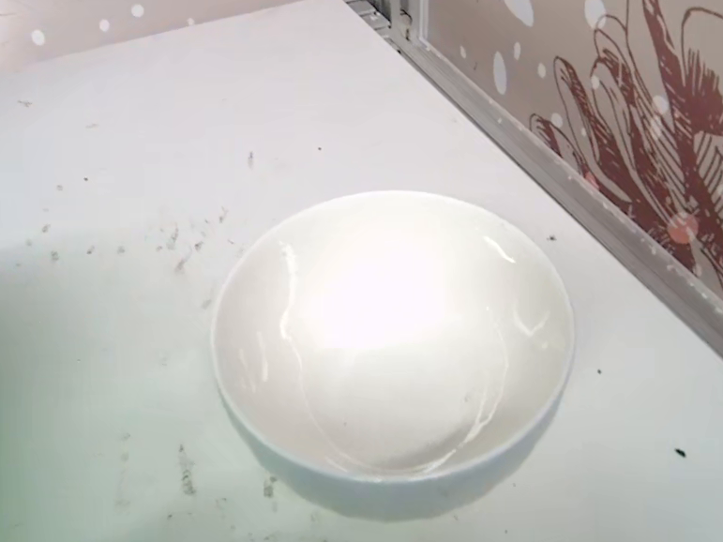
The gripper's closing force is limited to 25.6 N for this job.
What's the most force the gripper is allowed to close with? The gripper's closing force is limited to 25.6 N.
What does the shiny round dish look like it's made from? glazed ceramic, or possibly plastic
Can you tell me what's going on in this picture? An empty white bowl sits on a scuffed white surface, beside panels with a spotted pattern and a reddish-brown drawing.
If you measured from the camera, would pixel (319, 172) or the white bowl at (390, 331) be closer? the white bowl at (390, 331)
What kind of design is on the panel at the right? reddish-brown line drawing with pale spots
